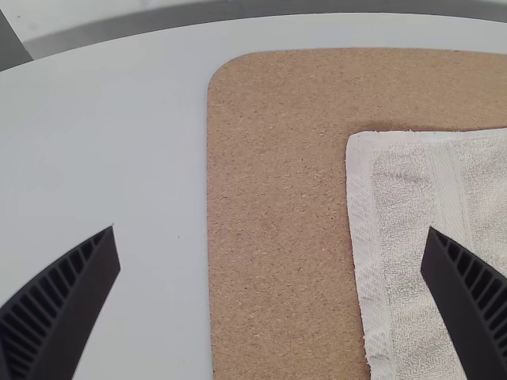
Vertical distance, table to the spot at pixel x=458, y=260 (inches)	7
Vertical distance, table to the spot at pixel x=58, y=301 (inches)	7
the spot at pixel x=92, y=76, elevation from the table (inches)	0
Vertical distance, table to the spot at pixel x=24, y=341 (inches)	8
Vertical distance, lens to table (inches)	11
